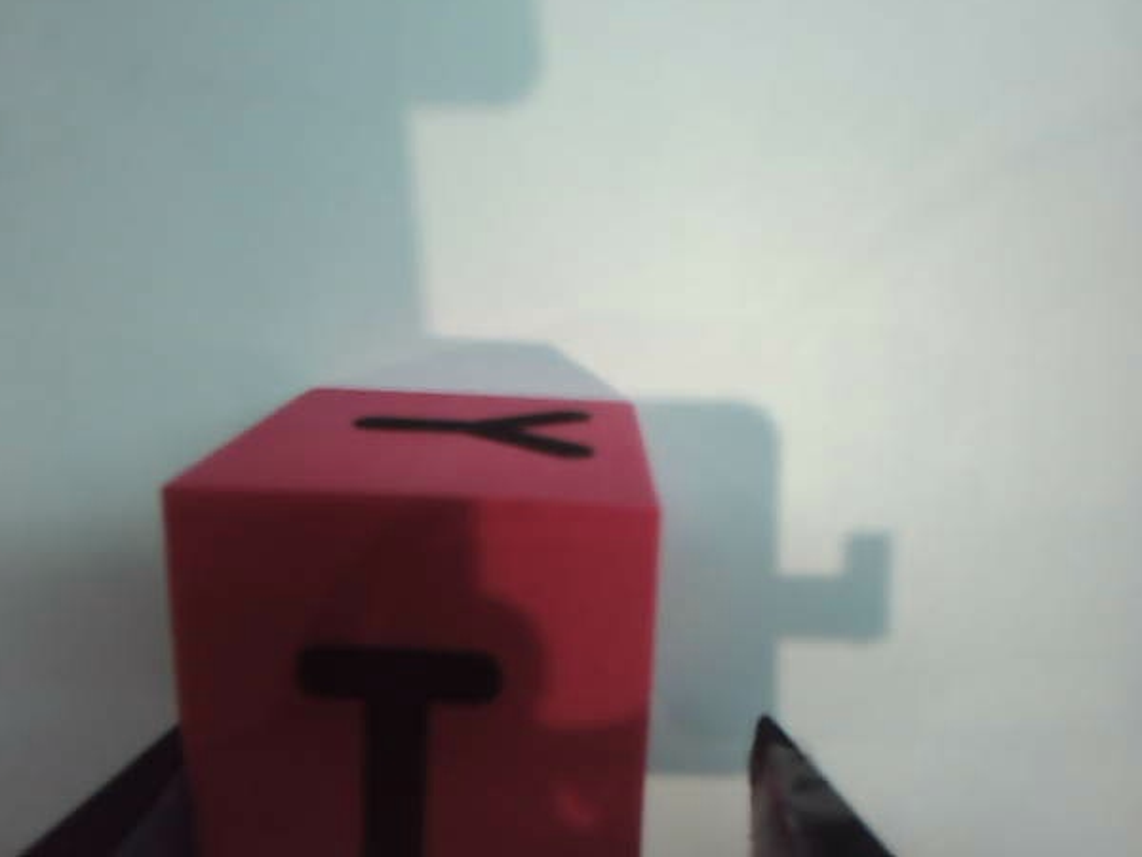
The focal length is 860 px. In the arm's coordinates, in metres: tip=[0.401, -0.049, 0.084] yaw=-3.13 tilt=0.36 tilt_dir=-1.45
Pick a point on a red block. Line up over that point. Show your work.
Red block: pixel (410, 576)
Where the gripper would land: (479, 748)
Offset right in the picture: about -0.006 m
Offset up in the picture: about 0.022 m
Picture right, in the arm's axes = (cos(yaw), sin(yaw)) = (cos(-3.13), sin(-3.13)) = (-1.000, -0.012)
Picture up, in the arm's axes = (-sin(yaw), cos(yaw)) = (0.012, -1.000)
Move = offset right * picture right + offset up * picture up = -0.006 * (-1.000, -0.012) + 0.022 * (0.012, -1.000) = (0.006, -0.022) m
Goal = tip + move = (0.401, -0.049) + (0.006, -0.022) = (0.407, -0.071) m
Distance to move = sqrt(0.006^2 + (-0.022)^2) = 0.023 m
Already lined up (within 0.02 m)? 0.023 >= 0.02, so no
